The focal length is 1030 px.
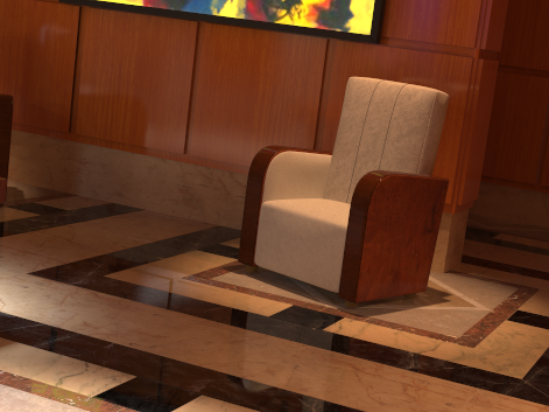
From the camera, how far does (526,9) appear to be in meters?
7.15

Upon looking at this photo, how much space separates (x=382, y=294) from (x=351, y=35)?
1.52 meters

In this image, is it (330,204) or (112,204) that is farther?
(112,204)

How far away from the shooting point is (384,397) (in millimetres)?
3384

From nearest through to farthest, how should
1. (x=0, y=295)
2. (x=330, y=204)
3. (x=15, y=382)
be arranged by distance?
1. (x=15, y=382)
2. (x=0, y=295)
3. (x=330, y=204)

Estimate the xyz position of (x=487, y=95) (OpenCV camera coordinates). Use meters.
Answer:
(1.12, -0.58, 5.38)

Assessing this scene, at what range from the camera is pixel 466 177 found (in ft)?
17.4

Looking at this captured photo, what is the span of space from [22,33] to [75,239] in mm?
1791

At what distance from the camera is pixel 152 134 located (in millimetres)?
6007

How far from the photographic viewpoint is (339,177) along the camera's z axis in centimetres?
495

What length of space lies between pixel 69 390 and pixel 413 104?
2251 millimetres

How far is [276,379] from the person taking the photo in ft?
11.3

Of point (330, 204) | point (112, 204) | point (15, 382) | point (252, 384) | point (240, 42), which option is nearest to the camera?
point (15, 382)

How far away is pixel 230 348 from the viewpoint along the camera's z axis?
371 centimetres

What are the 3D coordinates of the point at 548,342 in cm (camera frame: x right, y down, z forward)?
(115, 57, 428)

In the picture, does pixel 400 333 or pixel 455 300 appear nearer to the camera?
pixel 400 333

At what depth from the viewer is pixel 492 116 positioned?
24.0 ft

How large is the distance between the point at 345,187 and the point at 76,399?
7.10 ft

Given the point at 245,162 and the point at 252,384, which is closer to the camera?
the point at 252,384

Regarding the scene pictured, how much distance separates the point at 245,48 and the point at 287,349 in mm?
2375

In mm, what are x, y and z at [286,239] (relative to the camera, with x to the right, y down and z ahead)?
(53, 152, 4638)

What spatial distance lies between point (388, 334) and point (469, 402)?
2.39 ft

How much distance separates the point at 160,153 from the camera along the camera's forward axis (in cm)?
602
